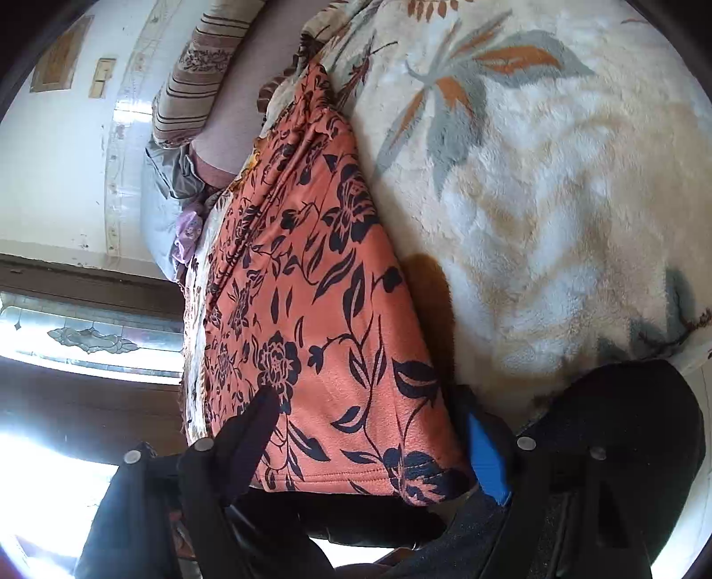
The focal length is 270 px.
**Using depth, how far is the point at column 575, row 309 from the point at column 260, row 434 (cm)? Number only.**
12.3

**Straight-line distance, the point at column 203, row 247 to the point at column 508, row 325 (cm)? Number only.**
90.5

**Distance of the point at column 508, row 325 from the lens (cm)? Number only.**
9.3

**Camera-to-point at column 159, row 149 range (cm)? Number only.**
63.1

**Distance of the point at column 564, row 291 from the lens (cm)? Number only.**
7.6

